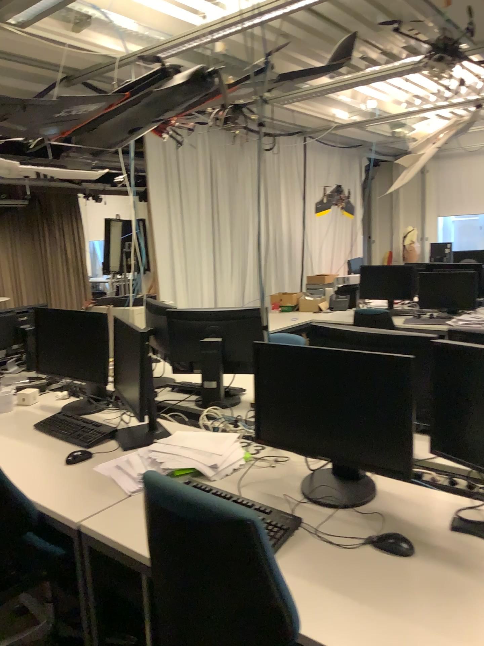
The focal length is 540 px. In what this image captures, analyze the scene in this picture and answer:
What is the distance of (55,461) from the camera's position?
2092mm

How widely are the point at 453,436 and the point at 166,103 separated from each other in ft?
4.87

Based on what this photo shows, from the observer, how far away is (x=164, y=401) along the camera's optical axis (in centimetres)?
277

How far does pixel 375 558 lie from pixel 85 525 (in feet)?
2.83

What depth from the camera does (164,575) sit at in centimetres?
118

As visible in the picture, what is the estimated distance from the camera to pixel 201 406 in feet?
8.87

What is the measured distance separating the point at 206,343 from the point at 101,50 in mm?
2274

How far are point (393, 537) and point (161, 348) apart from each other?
173cm

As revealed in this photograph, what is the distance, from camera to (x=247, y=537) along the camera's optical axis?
3.41ft

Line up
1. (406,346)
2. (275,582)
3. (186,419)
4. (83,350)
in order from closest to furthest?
(275,582), (406,346), (186,419), (83,350)

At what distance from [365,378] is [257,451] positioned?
67cm

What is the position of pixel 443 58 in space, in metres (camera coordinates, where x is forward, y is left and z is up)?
(2.46, -0.93, 1.18)

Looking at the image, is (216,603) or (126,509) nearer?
(216,603)

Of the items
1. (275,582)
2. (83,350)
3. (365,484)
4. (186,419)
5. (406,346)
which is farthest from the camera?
(83,350)

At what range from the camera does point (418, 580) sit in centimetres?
128

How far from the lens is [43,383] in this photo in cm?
324

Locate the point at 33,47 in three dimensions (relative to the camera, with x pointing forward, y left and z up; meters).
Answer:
(3.40, 1.32, 1.70)

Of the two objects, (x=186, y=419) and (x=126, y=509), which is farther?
(x=186, y=419)

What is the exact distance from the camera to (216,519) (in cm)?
106

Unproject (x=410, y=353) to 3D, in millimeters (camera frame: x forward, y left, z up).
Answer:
(1556, -494, -109)

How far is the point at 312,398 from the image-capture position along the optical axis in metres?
1.73

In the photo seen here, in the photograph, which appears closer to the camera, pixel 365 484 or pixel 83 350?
pixel 365 484

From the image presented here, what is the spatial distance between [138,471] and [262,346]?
2.17 ft
